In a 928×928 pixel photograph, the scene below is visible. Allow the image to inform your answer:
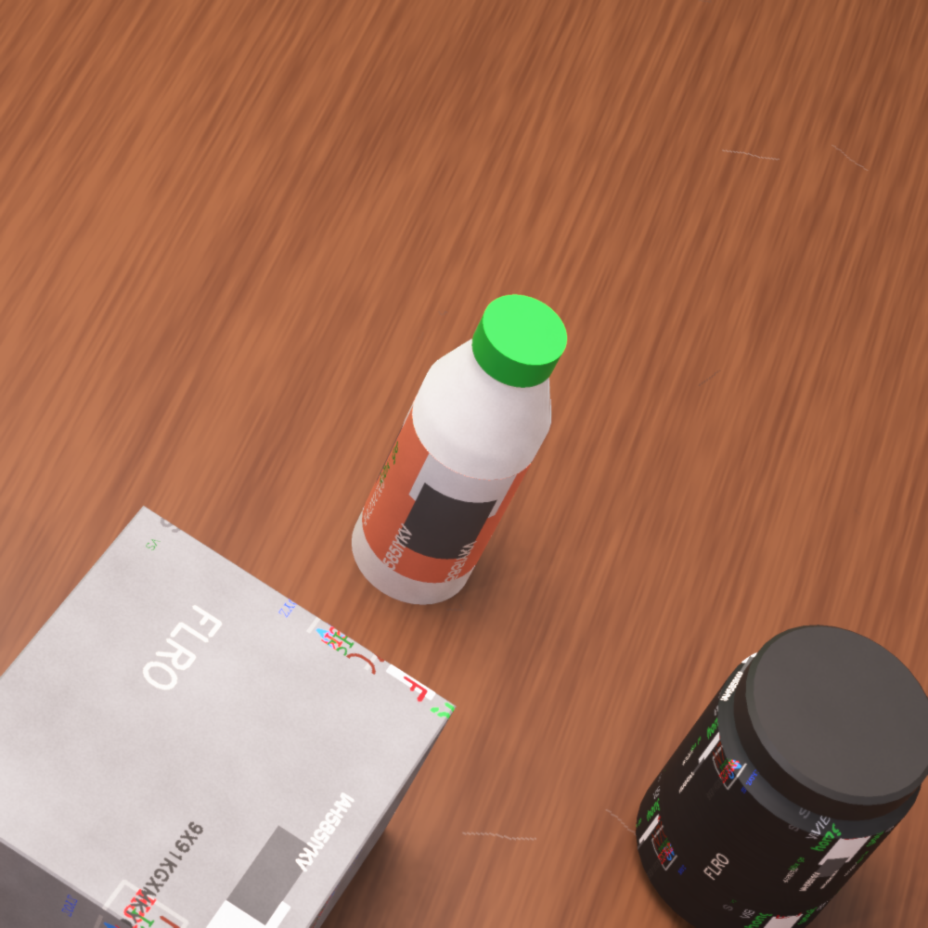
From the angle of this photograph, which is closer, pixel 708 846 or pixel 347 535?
pixel 708 846

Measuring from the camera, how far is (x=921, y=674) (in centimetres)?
106.2

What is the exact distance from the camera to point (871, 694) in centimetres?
91.1

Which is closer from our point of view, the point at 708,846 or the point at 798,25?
the point at 708,846

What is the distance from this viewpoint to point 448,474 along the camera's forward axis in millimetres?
947

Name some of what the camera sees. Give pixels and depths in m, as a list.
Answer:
- jar [786, 781]: 0.887 m

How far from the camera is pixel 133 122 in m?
1.108

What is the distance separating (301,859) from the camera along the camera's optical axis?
2.732 feet

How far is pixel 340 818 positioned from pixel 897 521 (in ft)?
1.146

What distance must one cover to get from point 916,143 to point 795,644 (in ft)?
1.327

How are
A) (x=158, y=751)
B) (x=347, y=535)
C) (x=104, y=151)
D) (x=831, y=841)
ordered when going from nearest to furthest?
(x=158, y=751)
(x=831, y=841)
(x=347, y=535)
(x=104, y=151)

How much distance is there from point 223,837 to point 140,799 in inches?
1.10

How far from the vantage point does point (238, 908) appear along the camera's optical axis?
81.6cm

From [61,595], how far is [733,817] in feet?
0.823

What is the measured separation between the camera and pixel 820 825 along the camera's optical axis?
0.895 m

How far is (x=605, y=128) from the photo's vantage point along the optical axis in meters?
1.190

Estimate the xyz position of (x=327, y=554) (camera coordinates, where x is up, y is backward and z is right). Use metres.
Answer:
(-0.034, -1.010, -0.051)

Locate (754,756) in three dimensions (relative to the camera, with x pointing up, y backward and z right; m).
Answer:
(-0.097, -0.893, 0.096)
